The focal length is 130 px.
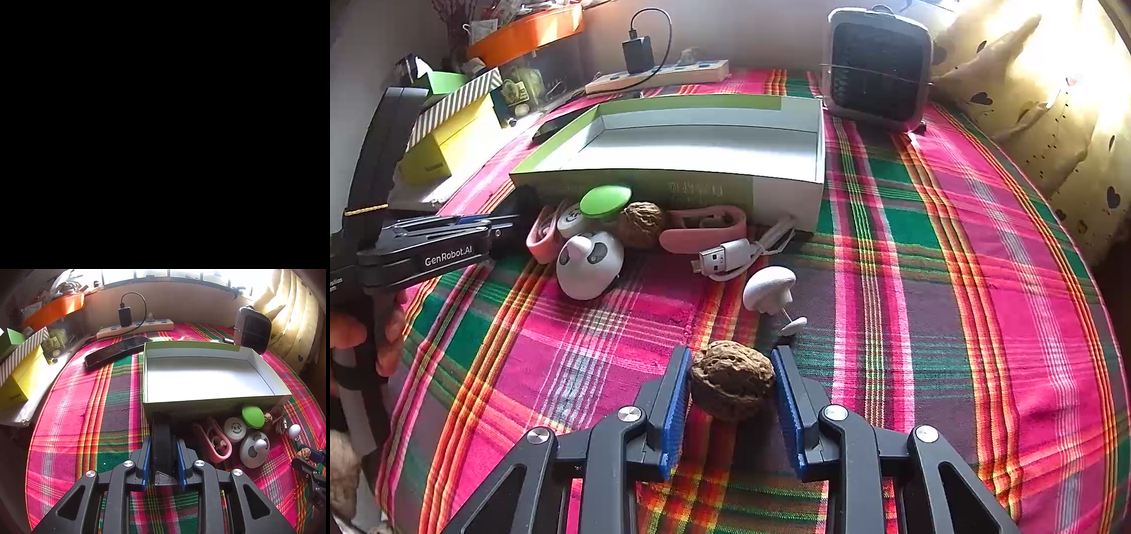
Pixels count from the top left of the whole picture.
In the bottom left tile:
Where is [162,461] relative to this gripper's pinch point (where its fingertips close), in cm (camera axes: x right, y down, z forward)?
(0.0, 0.7, -4.0)

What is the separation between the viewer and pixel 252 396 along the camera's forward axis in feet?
0.386

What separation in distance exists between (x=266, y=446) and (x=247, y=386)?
0.119 meters

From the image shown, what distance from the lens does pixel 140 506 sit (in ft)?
0.288

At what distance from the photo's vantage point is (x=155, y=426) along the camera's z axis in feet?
0.358

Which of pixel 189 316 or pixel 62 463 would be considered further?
pixel 189 316

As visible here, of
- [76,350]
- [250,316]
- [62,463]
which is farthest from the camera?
[76,350]

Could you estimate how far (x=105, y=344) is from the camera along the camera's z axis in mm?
304

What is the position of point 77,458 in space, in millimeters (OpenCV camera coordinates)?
(-99, 58, 113)

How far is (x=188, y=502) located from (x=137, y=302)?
0.604 m

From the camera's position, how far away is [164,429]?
10.8cm

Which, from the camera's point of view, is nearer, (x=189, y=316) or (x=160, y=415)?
(x=160, y=415)

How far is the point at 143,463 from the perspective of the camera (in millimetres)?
79

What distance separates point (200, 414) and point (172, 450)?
5.5 centimetres

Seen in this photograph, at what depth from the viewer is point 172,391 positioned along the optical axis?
0.558ft

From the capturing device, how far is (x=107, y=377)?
198 millimetres

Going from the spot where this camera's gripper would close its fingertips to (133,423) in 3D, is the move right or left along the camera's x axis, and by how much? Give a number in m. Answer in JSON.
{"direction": "left", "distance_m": 0.035}

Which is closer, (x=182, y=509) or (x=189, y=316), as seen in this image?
(x=182, y=509)

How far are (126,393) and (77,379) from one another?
0.413ft

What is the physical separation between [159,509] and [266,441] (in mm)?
132

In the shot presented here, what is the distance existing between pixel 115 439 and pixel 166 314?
52.6 centimetres

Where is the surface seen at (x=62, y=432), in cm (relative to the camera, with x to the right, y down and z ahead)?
(-13.9, 3.4, 13.2)

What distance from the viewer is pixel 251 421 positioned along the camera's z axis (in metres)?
0.106

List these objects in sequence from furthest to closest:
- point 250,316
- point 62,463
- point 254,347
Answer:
point 254,347, point 250,316, point 62,463

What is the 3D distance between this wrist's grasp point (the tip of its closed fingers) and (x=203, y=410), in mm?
53

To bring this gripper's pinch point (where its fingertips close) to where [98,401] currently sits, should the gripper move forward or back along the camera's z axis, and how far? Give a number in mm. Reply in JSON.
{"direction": "forward", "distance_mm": 34}

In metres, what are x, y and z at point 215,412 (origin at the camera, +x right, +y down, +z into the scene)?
(0.058, 0.005, 0.133)
